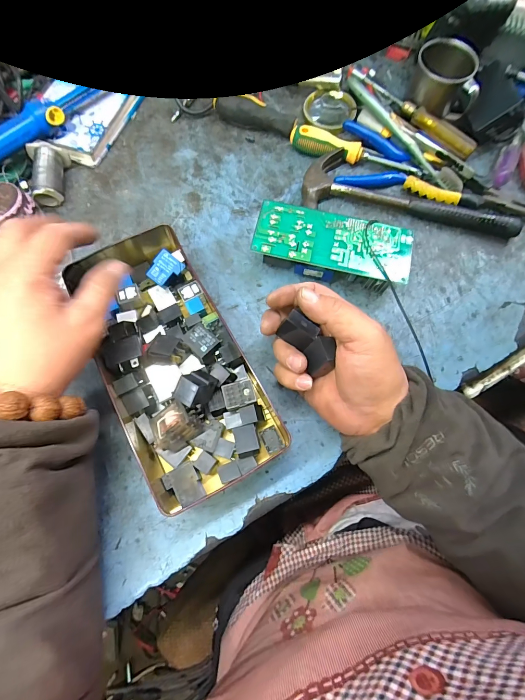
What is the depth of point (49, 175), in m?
0.373
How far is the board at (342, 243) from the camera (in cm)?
35.5
